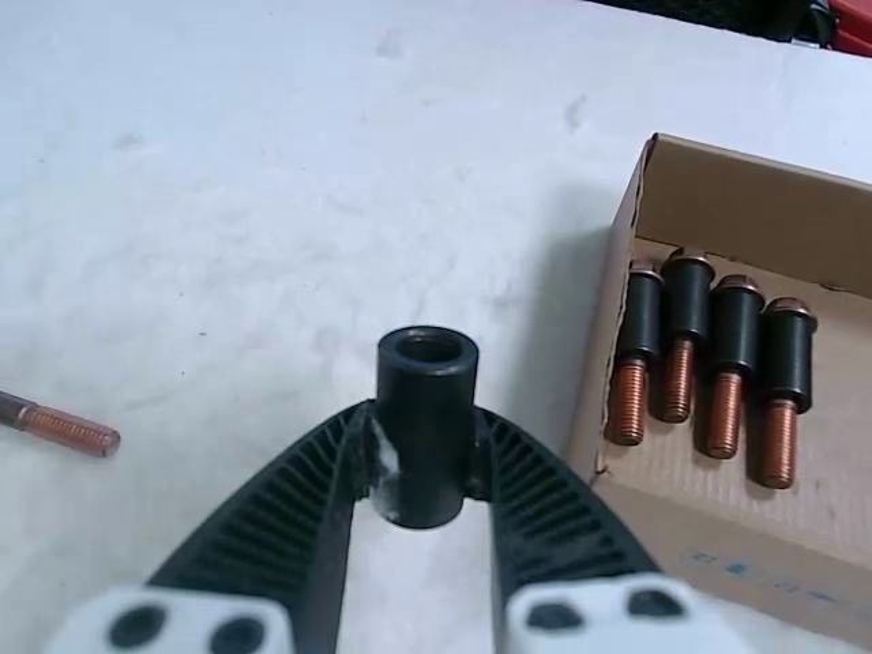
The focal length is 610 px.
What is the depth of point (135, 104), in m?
0.303
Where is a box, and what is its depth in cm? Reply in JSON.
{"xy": [763, 205], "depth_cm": 23.9}
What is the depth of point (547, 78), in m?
0.339
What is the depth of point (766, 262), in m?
0.258
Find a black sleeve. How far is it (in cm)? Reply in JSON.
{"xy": [427, 423], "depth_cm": 11.9}
